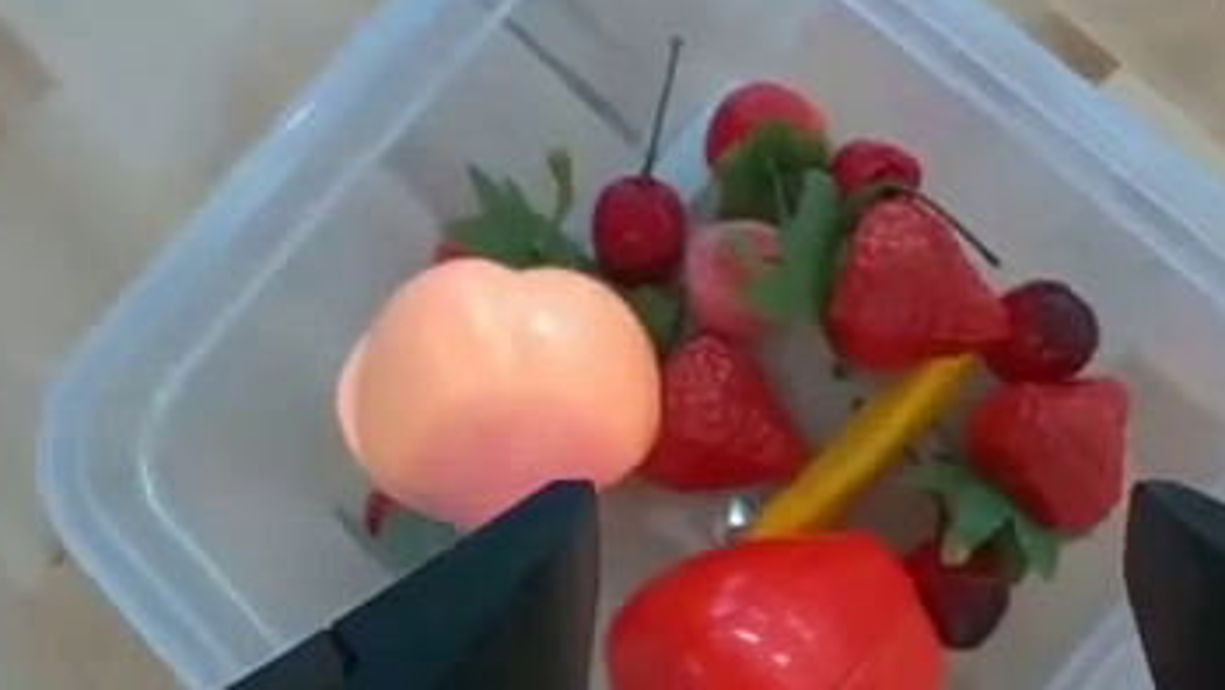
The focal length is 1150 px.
Would a finger opening of 0.74 cm be too small for the berry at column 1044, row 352?
yes
Which side of the image should the berry move toward to become horizontally centred?
left
In the picture, is the strawberry at column 733, row 446 further left or further right than the berry?
left
